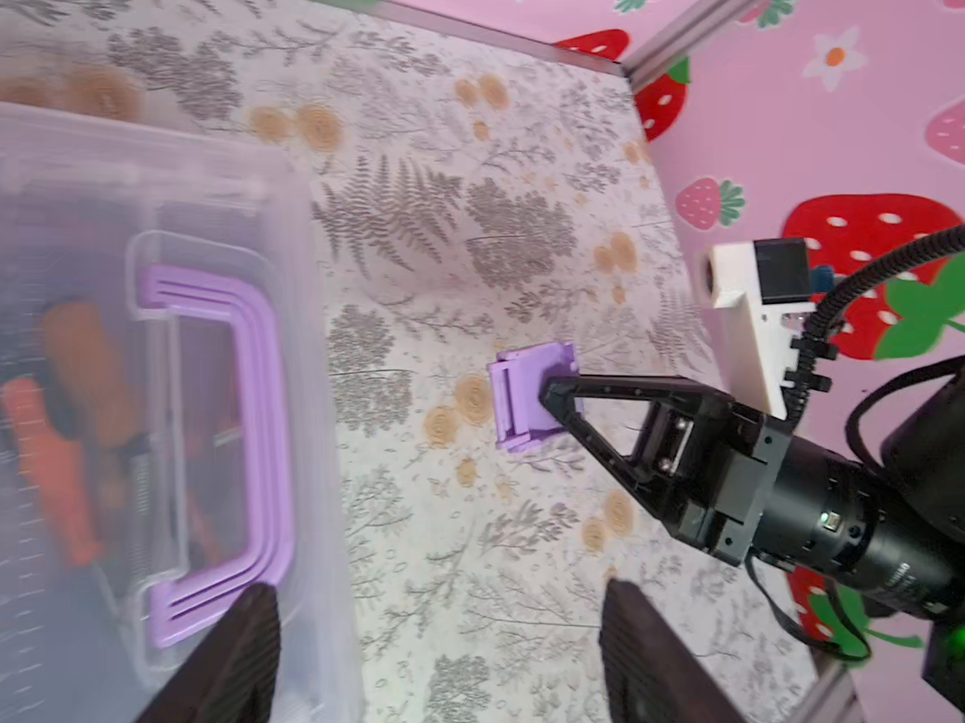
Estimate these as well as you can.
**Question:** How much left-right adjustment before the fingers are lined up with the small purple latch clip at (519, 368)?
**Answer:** Right 4.3 cm

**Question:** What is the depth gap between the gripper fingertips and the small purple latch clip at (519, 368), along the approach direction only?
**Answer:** 18.5 cm

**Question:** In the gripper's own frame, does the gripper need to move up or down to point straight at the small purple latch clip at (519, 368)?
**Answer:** Down

